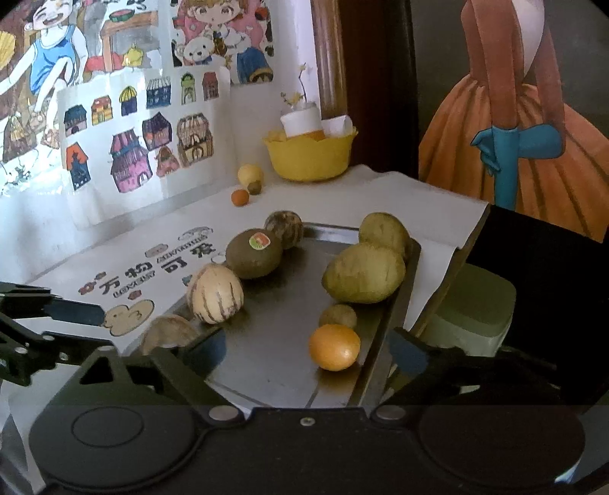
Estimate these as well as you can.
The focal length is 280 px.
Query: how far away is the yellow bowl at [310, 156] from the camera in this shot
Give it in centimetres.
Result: I'd say 52.5 centimetres.
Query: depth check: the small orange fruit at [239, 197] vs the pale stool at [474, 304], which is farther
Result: The pale stool is the more distant one.
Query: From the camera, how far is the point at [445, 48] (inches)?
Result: 20.4 inches, roughly.
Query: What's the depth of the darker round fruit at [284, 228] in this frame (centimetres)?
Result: It's 33.0 centimetres away.
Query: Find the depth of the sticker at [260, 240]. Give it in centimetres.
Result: It's 28.8 centimetres away.
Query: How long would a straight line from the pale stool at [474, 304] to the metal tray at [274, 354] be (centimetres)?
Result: About 57.5 centimetres.
